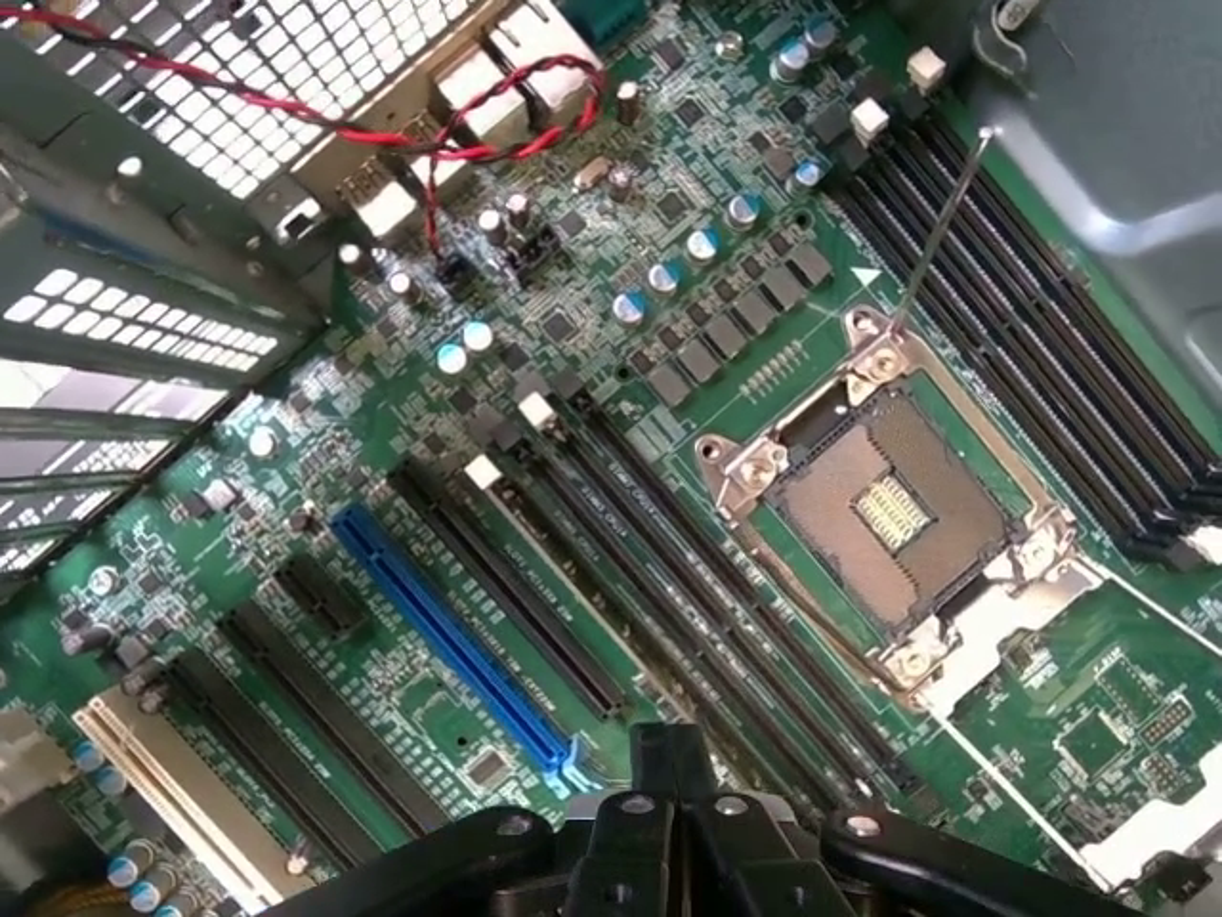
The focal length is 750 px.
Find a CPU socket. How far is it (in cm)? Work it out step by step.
Location: (886, 507)
Edge pixels: (799, 402), (1002, 642)
Span in pixels = sqrt((1002 - 799)**2 + (642 - 402)**2) = 314 px
Real span ~ 8.7 cm
Distance = focal length * real span / span in pixels = 750 * 8.7 / 314 = 20.8 cm
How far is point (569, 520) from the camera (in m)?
0.207
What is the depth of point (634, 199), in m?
0.210
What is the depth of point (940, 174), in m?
0.209
